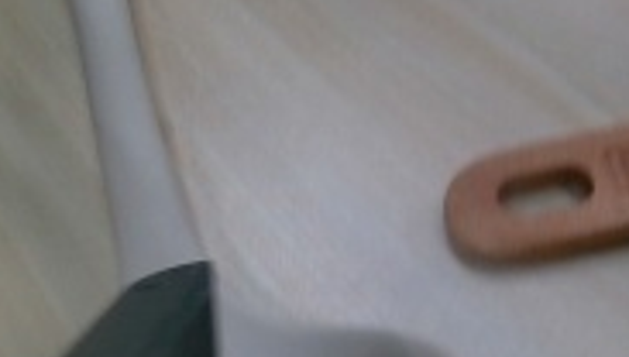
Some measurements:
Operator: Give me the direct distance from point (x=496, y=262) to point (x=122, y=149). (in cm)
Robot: 9.2
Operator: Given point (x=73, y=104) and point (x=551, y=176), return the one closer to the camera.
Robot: point (x=551, y=176)
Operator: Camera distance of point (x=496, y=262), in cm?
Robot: 14.9
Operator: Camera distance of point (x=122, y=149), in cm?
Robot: 18.3
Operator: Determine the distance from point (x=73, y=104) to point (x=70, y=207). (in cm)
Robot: 3.1
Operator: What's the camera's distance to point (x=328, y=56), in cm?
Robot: 18.8
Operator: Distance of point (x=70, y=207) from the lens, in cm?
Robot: 17.5
